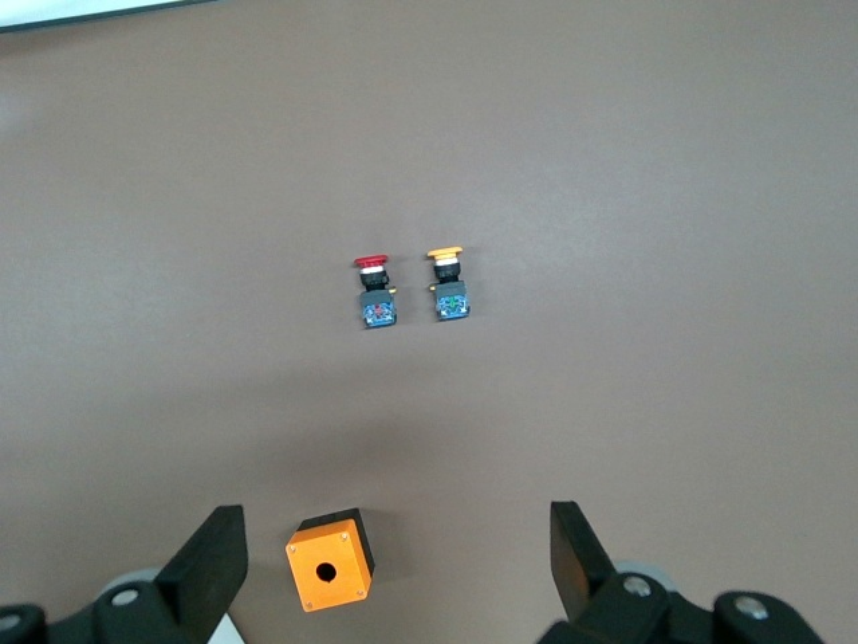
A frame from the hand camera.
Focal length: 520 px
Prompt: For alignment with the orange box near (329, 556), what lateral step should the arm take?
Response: About 9.6 centimetres to the left, I think.

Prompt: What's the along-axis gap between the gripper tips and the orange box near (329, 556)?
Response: About 36.4 centimetres along the axis.

